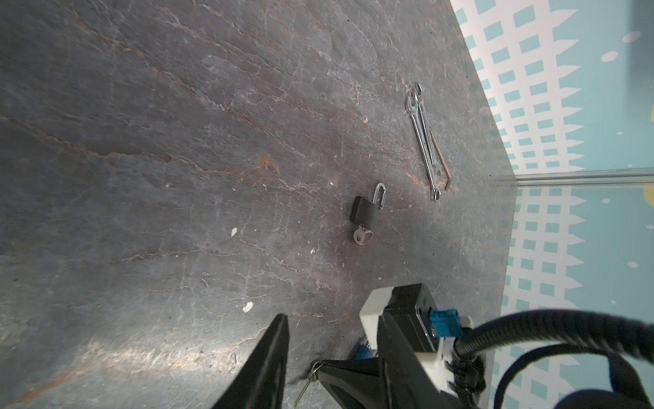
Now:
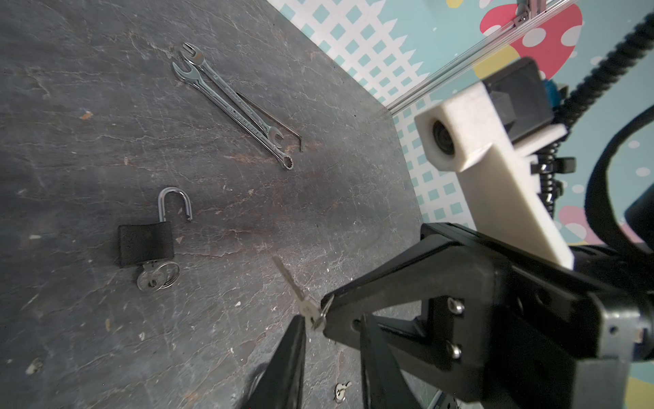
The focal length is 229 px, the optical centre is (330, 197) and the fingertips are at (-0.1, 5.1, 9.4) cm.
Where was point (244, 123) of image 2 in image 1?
[425, 154]
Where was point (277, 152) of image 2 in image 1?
[434, 185]
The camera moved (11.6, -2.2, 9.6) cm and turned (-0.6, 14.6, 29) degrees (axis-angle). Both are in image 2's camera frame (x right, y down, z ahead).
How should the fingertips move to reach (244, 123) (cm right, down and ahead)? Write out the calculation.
Same point in image 1: (425, 154)
Lens distortion: small
Corrected for the turn = (425, 154) rotated by (0.6, -14.6, -29) degrees = (334, 129)
Parallax in x = 334 - 244 = 90 px
Pixels from centre = 334 - 330 = 4 px
Depth = (focal length × move right - pixels from centre × move ahead) / parallax = (229 × 11.6 - 4 × 9.6) / 90 = (2656.4 - 38.4) / 90 = 2618 / 90 = 29.1 cm
Right of the camera ≈ -11.1 cm
Down from the camera ≈ -8.8 cm
Offset = (right, down, depth) - fingertips = (-11.1, -8.8, 29.1) - (-0.1, 5.1, 9.4) = (-11.0, -13.9, 19.7) cm
Between the fingers? no
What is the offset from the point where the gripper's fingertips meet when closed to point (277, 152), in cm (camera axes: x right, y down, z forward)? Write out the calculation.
Same point in image 1: (434, 185)
Lens distortion: small
Corrected for the turn = (434, 185) rotated by (0.6, -14.6, -29) degrees = (354, 152)
Parallax in x = 354 - 277 = 77 px
Pixels from centre = 354 - 330 = 24 px
Depth = (focal length × move right - pixels from centre × move ahead) / parallax = (229 × 11.6 - 24 × 9.6) / 77 = (2656.4 - 230.4) / 77 = 2426 / 77 = 31.5 cm
Right of the camera ≈ -7.5 cm
Down from the camera ≈ -5.8 cm
Offset = (right, down, depth) - fingertips = (-7.5, -5.8, 31.5) - (-0.1, 5.1, 9.4) = (-7.4, -10.9, 22.1) cm
Between the fingers? no
